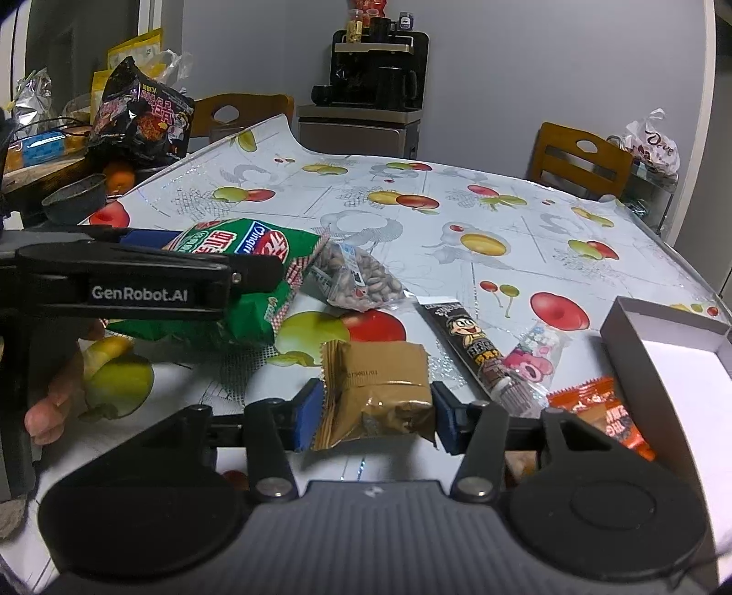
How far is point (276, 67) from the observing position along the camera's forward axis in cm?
130.8

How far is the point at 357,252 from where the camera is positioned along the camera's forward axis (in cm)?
29.8

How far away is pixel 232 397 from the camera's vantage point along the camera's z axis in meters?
0.18

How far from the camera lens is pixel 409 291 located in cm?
28.3

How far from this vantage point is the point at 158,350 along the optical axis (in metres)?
0.21

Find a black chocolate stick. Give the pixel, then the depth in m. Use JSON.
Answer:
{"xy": [476, 348], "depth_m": 0.209}

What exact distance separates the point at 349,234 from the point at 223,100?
0.68 metres

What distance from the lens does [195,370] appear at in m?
0.20

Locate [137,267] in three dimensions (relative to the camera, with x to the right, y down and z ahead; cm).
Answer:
(-7.3, -1.2, 8.7)

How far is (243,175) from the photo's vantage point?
509mm

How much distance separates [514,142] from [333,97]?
0.79 meters

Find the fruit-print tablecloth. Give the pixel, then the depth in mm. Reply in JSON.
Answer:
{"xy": [457, 206], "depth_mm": 467}

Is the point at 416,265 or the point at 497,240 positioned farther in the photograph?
the point at 497,240

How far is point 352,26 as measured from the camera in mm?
1031

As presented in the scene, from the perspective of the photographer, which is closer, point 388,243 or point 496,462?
point 496,462

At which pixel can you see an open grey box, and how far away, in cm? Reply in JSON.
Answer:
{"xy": [663, 348], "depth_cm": 23.3}

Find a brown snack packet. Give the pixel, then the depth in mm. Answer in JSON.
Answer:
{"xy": [380, 389], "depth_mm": 120}

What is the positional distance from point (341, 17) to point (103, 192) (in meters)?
1.37

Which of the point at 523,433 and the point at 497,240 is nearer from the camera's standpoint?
the point at 523,433

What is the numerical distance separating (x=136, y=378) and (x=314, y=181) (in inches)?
16.78

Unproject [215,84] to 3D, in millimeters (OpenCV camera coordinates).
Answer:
(-703, -986, 1163)

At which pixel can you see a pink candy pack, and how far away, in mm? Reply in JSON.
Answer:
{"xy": [535, 362], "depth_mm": 199}

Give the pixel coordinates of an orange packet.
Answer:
[600,412]
